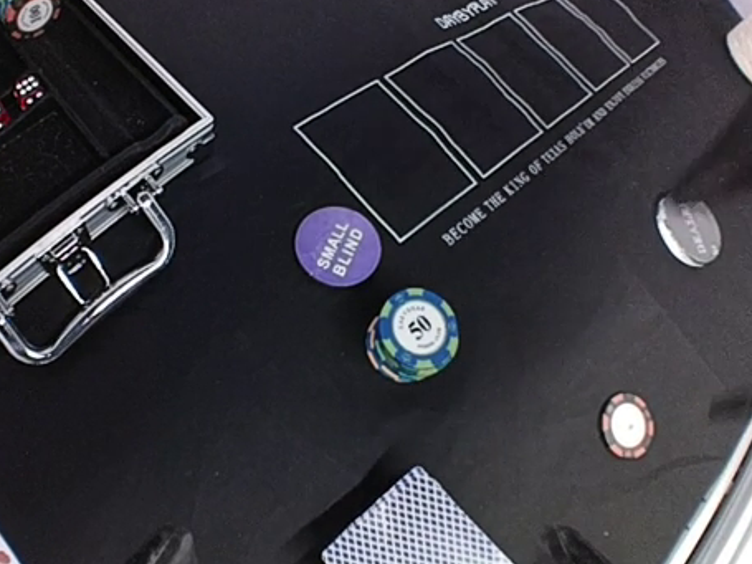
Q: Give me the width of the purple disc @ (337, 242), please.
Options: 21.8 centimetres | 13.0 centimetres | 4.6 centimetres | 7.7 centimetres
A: 4.6 centimetres
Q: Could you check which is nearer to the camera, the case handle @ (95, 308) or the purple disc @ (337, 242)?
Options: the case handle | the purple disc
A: the case handle
